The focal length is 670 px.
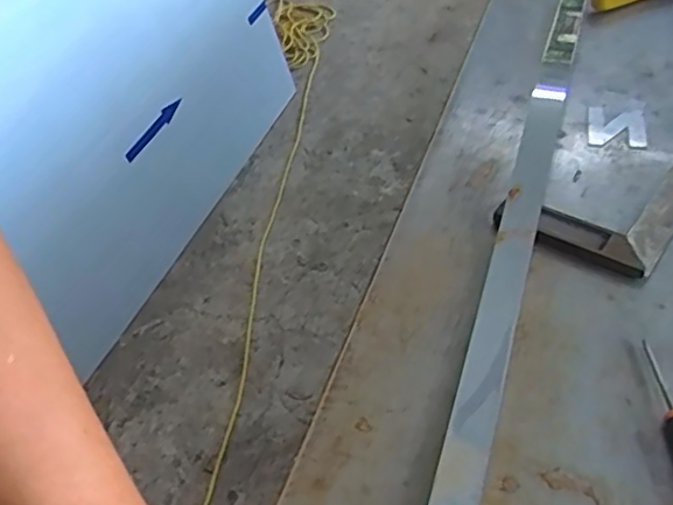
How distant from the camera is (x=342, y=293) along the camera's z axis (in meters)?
1.459

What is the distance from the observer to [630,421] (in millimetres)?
370

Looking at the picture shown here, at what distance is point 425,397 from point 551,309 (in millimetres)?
105

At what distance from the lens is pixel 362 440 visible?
384mm

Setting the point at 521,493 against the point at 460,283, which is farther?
the point at 460,283

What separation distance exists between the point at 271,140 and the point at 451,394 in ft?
4.932

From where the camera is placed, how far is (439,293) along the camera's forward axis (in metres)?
0.459

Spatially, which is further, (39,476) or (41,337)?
(41,337)

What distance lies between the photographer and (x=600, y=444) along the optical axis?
1.185 ft

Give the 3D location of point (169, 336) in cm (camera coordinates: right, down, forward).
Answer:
(-35.4, 18.0, 143.8)

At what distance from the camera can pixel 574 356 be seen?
40.2 centimetres

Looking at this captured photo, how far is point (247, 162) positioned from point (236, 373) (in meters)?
0.677

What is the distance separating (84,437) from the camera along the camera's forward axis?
294 mm

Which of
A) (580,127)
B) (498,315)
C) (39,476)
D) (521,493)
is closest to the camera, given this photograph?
(39,476)

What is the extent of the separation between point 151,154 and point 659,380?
160.7 cm

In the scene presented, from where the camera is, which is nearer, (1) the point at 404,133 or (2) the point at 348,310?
(2) the point at 348,310

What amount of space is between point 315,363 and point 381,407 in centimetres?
96.7

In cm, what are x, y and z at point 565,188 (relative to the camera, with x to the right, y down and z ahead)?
(17.4, -4.9, 50.8)

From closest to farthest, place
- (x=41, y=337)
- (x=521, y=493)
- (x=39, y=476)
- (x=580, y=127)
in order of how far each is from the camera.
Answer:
(x=39, y=476)
(x=41, y=337)
(x=521, y=493)
(x=580, y=127)

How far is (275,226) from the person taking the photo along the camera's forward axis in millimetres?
1619

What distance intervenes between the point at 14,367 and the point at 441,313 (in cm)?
26.1

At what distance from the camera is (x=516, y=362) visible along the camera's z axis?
1.336 feet

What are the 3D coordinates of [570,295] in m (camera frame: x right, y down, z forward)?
(0.155, 0.029, 0.439)
